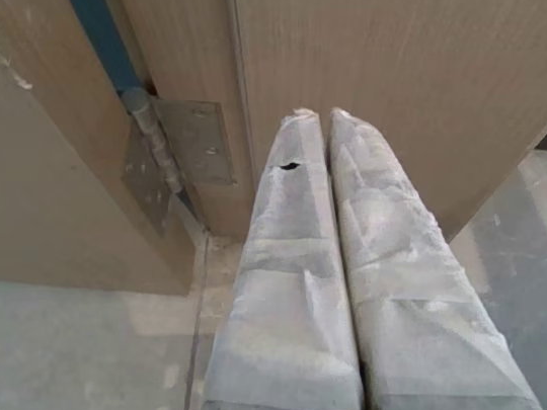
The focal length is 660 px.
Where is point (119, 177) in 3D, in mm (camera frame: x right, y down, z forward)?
(-95, -17, 406)

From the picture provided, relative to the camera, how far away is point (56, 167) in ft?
1.171

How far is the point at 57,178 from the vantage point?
37.5cm

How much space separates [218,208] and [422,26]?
0.358 meters

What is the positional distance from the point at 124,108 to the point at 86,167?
5.5cm

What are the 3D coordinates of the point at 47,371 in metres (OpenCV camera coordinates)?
(-0.233, 0.170, 0.688)

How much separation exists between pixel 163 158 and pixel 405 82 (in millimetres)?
206

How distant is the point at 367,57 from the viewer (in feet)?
1.101

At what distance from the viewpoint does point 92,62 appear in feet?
1.082

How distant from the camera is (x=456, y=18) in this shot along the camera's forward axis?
0.974 feet

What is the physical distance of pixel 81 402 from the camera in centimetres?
67.9

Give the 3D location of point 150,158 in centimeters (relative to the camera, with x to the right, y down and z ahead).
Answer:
(-8.7, -3.3, 46.9)

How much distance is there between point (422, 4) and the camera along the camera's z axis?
0.947 ft

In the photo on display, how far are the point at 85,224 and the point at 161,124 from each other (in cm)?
8.7

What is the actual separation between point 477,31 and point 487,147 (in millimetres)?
138

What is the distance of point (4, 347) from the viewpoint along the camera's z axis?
2.284 feet

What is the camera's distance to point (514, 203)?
2.492ft

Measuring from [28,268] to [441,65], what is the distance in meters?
0.446

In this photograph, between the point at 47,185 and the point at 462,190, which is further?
the point at 462,190

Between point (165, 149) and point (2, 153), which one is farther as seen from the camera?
point (165, 149)

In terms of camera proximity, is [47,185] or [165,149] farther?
[165,149]
